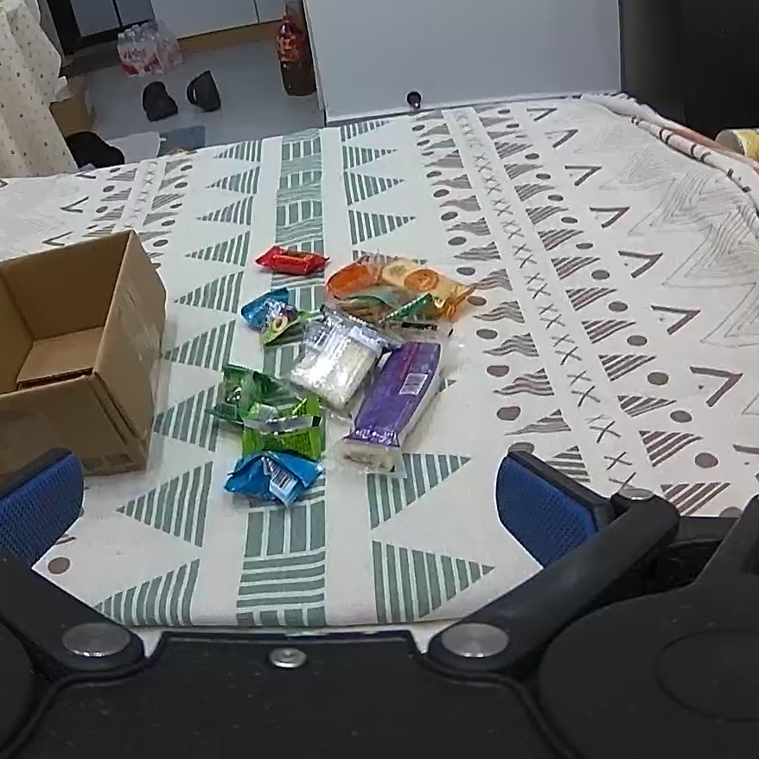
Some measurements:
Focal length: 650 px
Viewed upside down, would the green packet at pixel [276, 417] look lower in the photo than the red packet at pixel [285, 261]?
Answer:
No
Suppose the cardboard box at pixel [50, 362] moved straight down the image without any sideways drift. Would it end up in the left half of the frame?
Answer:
Yes
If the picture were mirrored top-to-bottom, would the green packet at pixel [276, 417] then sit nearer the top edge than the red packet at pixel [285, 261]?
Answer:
Yes
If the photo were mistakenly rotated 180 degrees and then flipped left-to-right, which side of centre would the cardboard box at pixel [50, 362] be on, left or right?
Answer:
Left
